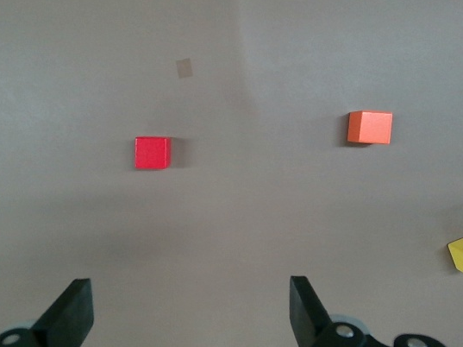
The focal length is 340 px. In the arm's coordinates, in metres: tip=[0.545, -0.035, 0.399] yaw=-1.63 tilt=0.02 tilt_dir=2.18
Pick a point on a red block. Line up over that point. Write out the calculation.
Red block: pixel (153, 149)
Going straight down, the gripper lands at: (212, 169)
Error right in the image ≈ -0.090 m
Error up in the image ≈ 0.039 m
Image right, in the arm's axes = (cos(yaw), sin(yaw)) = (cos(-1.63), sin(-1.63)) = (-0.059, -0.998)
Image up, in the arm's axes = (-sin(yaw), cos(yaw)) = (0.998, -0.059)
Move = error right × image right + error up × image up = -0.090 × (-0.059, -0.998) + 0.039 × (0.998, -0.059) = (0.044, 0.088) m
New position = tip + move = (0.545, -0.035) + (0.044, 0.088) = (0.589, 0.053) m
Distance to move = √(0.044² + 0.088²) = 0.098 m
Lined up before moving (within 0.02 m)? 0.098 ≥ 0.02, so no
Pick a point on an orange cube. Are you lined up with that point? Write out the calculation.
Orange cube: pixel (369, 125)
Going straight down, the gripper lands at: (212, 169)
Error right in the image ≈ 0.243 m
Error up in the image ≈ 0.071 m
Image right, in the arm's axes = (cos(yaw), sin(yaw)) = (cos(-1.63), sin(-1.63)) = (-0.059, -0.998)
Image up, in the arm's axes = (-sin(yaw), cos(yaw)) = (0.998, -0.059)
Move = error right × image right + error up × image up = 0.243 × (-0.059, -0.998) + 0.071 × (0.998, -0.059) = (0.057, -0.247) m
New position = tip + move = (0.545, -0.035) + (0.057, -0.247) = (0.602, -0.282) m
Distance to move = √(0.057² + (-0.247)²) = 0.253 m
Lined up (within 0.02 m)? 0.253 ≥ 0.02, so no
